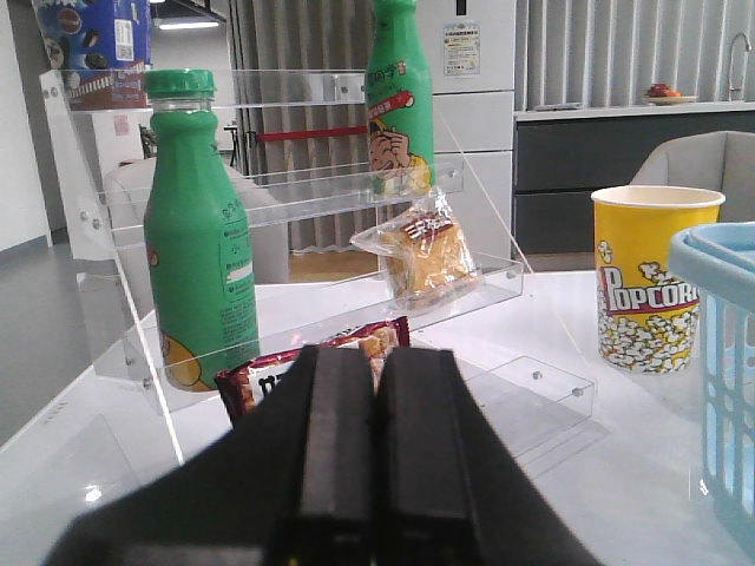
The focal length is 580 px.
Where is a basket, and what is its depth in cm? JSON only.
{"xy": [711, 256], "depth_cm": 33.8}
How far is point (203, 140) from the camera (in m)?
0.362
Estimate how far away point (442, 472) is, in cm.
7.7
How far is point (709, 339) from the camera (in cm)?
36.8
